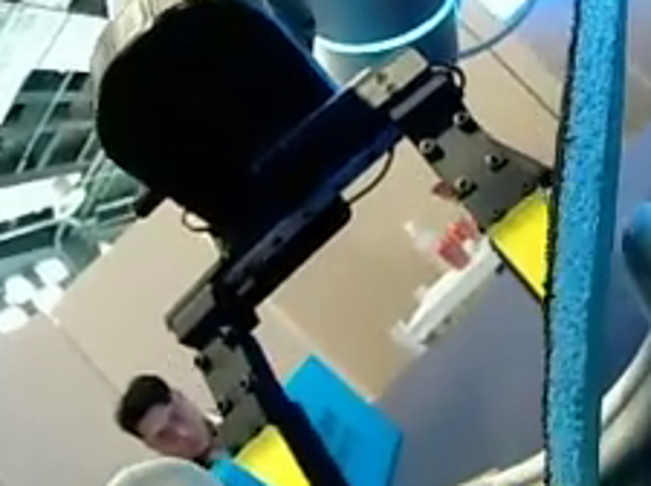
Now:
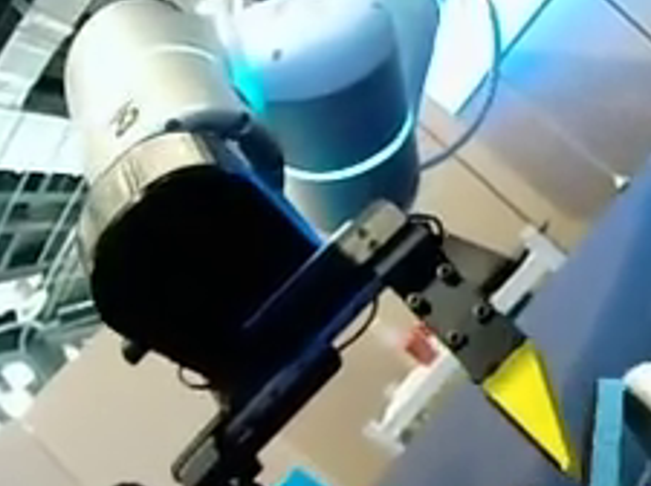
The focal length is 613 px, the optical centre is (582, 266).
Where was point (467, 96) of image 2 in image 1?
[517, 5]
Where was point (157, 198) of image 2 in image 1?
[171, 25]
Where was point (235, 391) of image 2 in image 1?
[238, 238]
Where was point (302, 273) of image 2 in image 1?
[316, 116]
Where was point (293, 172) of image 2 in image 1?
[325, 41]
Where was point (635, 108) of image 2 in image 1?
out of view
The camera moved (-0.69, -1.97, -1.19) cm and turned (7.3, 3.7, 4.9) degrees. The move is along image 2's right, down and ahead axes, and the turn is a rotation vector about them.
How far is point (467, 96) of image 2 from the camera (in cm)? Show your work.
In image 1: (517, 5)
Lens distortion: too large to triangulate
Depth by eye ≈ 193.5 cm
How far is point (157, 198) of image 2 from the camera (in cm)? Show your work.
In image 1: (171, 25)
Lens distortion: too large to triangulate
Depth by eye ≈ 14.5 cm
